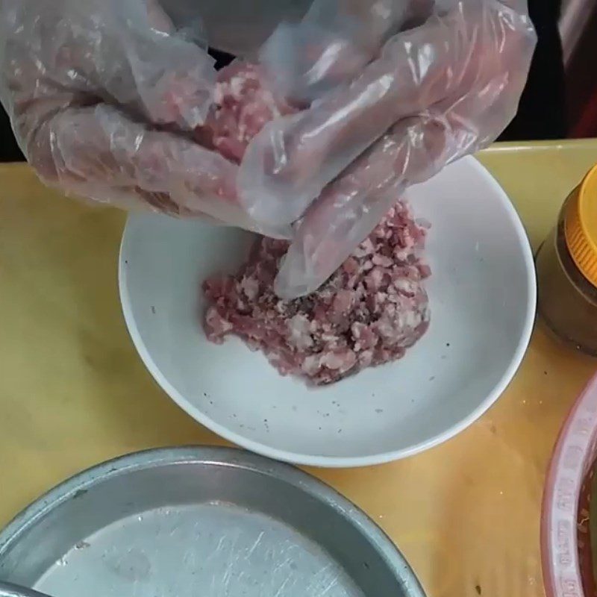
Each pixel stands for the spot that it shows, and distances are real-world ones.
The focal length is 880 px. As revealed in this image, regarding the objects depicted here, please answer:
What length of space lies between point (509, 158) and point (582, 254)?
165 mm

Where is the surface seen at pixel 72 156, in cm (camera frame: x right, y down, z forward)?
(-11, -7, 43)

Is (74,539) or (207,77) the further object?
(74,539)

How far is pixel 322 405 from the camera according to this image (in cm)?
56

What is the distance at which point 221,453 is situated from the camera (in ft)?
1.78

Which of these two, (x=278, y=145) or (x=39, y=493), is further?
(x=39, y=493)

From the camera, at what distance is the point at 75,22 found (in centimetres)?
44

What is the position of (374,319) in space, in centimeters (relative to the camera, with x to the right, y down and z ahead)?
(5, 1, 57)

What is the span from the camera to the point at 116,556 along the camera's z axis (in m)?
0.56

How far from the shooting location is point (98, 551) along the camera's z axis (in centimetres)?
56

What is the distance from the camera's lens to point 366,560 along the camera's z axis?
54 cm

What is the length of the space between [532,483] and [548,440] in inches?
1.3

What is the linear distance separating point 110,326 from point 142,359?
0.10 meters

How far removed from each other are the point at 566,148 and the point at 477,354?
8.4 inches

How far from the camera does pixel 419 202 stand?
0.62 meters

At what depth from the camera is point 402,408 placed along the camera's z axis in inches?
22.0

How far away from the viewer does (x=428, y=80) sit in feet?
1.43

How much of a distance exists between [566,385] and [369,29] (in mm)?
290

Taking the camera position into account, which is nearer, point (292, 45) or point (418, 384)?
point (292, 45)

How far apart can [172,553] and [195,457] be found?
7cm

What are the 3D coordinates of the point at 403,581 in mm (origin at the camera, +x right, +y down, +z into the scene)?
(60, 163, 508)
